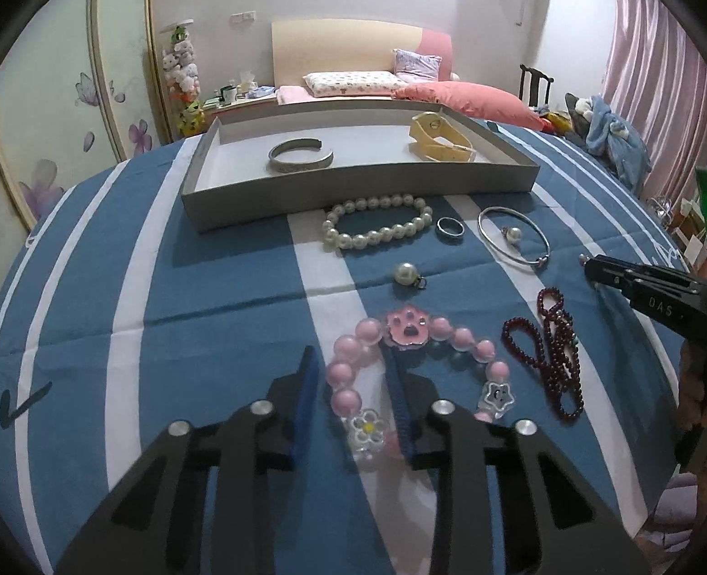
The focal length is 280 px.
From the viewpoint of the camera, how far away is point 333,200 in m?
0.198

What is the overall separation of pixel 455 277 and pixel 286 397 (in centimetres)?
12.8

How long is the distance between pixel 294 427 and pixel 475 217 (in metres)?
0.206

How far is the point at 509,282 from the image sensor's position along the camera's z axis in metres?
0.167

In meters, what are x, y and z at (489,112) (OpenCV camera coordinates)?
(0.638, -0.819, 1.009)

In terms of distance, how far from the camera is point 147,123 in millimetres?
1207

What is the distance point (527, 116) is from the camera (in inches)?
40.51

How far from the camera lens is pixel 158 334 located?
130mm

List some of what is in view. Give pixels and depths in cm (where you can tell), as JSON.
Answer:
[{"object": "dark red bead strand", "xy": [558, 355]}, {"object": "shallow grey cardboard tray", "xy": [354, 191], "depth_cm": 19.7}]

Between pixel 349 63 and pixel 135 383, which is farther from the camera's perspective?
pixel 349 63

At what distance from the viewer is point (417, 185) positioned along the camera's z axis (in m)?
0.208

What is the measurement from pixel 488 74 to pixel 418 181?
9.608 ft

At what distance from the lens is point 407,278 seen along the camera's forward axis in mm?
155

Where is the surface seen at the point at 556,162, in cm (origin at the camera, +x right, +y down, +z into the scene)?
(34.4, -21.3, 34.5)

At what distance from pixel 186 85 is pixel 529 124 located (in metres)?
2.103

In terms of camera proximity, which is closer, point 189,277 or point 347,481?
point 347,481

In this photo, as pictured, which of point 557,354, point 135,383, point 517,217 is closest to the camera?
point 135,383

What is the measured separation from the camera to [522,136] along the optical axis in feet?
1.329
